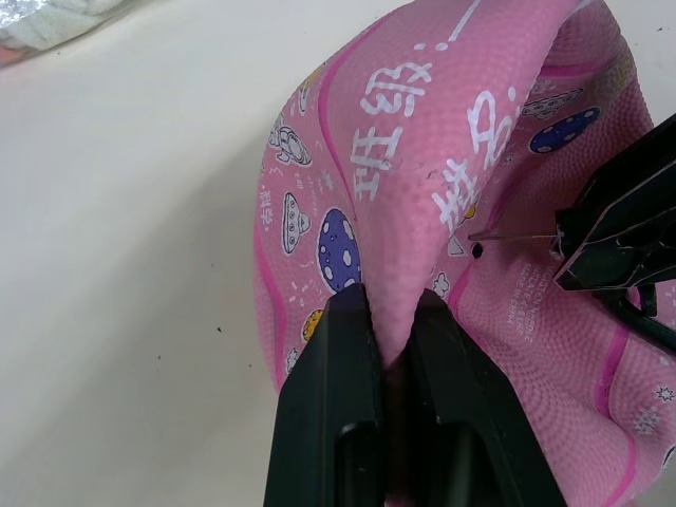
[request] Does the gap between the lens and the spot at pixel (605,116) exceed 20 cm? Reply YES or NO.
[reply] NO
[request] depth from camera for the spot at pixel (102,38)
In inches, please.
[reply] 13.3 in
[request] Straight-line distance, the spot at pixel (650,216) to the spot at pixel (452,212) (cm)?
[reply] 6.6 cm
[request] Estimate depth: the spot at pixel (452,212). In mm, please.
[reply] 68 mm
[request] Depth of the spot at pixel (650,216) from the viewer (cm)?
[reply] 10.0 cm
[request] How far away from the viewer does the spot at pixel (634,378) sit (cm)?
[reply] 13.0 cm
